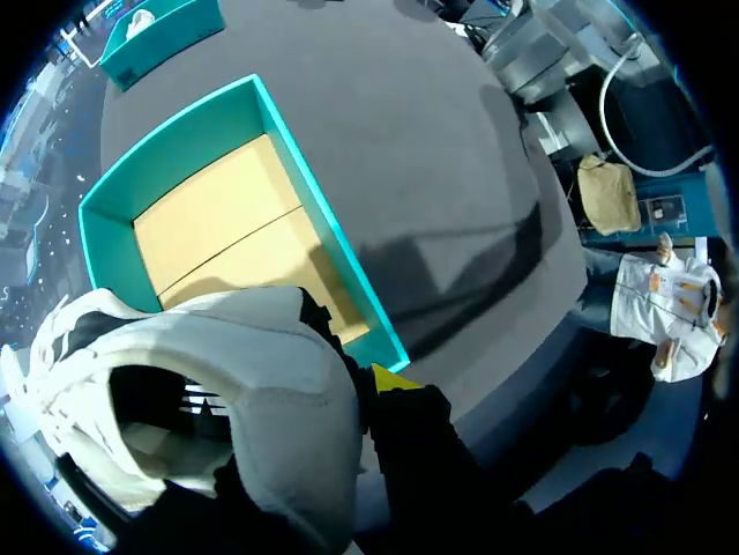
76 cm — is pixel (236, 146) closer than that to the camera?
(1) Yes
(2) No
(1) Yes
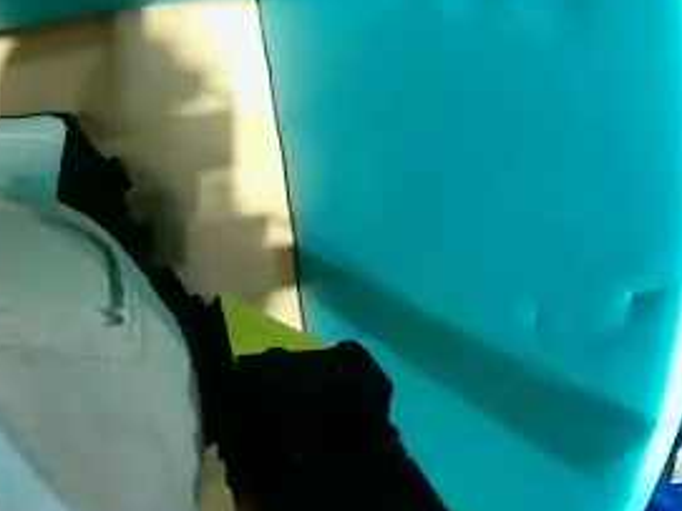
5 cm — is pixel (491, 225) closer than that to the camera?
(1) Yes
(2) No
(2) No
